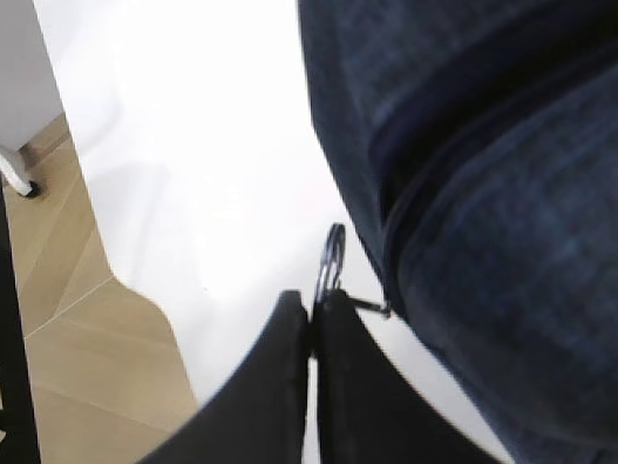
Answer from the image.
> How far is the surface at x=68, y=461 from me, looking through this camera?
1163 mm
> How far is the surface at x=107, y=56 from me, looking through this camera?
449 mm
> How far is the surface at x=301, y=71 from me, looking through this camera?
355 mm
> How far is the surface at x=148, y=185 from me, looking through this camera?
369 mm
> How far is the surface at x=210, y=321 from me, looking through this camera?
305 mm
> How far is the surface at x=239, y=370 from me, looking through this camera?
88 mm
